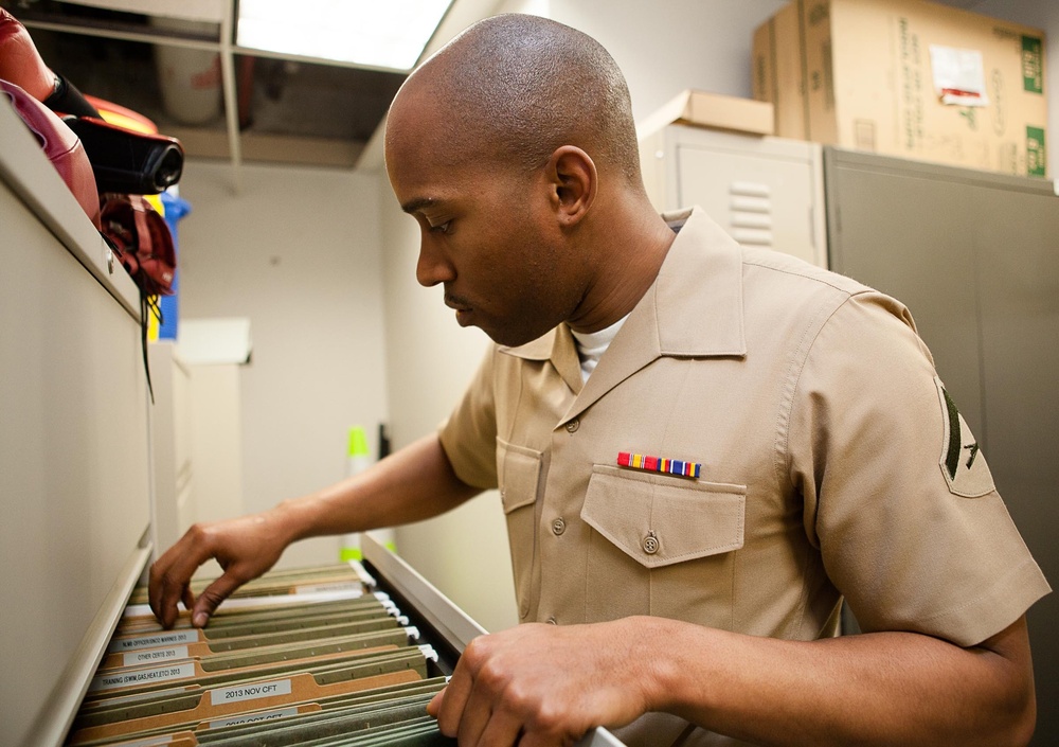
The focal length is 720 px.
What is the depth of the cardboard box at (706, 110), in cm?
158.9
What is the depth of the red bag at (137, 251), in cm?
103.3
